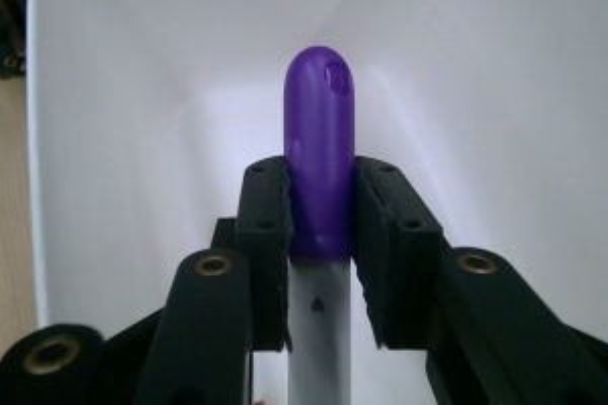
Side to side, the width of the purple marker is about 1.6 cm.
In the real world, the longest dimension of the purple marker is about 4.9 cm.
